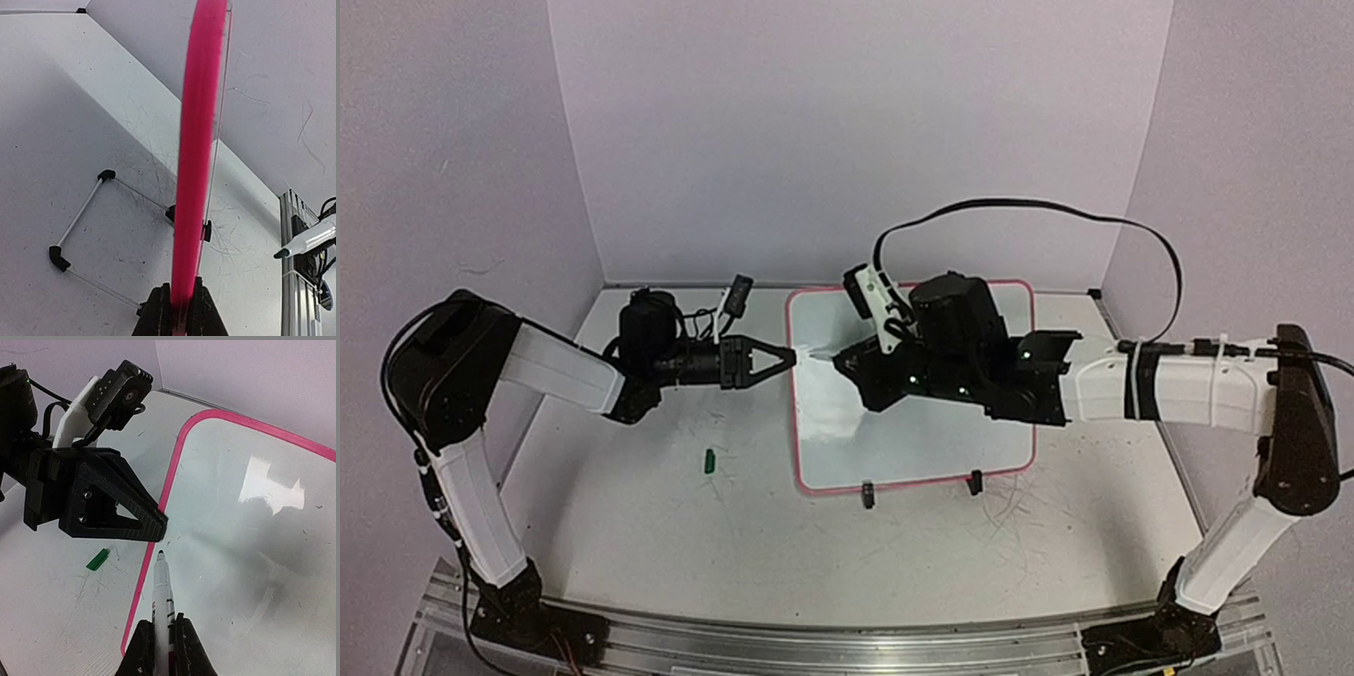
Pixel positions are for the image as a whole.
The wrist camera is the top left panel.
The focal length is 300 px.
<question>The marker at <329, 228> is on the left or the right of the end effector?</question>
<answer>right</answer>
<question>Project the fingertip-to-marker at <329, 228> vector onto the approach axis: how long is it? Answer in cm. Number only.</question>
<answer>2.6</answer>
